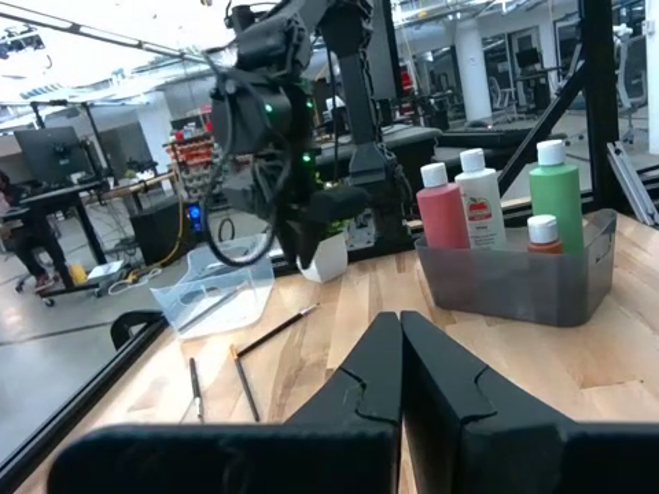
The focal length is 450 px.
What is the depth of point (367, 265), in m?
0.740
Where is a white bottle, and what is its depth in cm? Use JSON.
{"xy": [478, 180], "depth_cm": 52.8}
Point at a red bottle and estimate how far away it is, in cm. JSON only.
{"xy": [444, 221], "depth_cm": 50.6}
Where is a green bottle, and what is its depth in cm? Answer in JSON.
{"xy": [553, 176], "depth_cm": 45.9}
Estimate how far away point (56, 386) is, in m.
2.406
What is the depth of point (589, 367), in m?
0.374
